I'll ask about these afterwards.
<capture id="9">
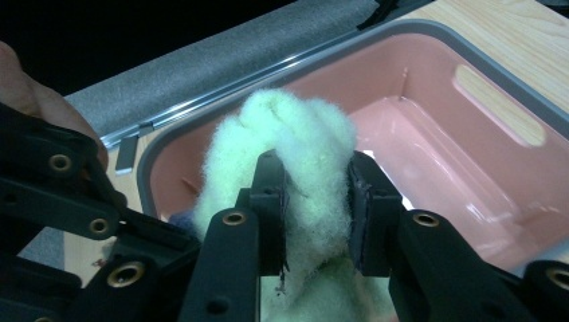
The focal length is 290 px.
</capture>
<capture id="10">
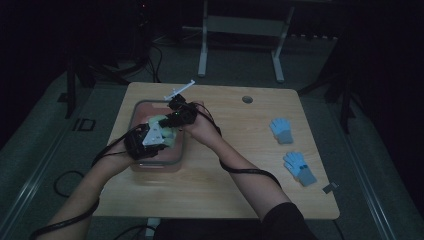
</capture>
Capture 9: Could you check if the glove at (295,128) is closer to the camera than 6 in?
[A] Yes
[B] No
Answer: [A]
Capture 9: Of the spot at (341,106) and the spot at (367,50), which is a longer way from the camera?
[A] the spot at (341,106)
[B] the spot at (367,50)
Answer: [A]
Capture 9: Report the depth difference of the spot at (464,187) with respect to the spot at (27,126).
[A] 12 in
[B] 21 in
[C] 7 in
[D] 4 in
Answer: [C]
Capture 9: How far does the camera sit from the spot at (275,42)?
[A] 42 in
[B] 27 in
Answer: [A]
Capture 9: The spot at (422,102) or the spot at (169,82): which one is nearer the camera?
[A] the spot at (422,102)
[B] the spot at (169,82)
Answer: [A]
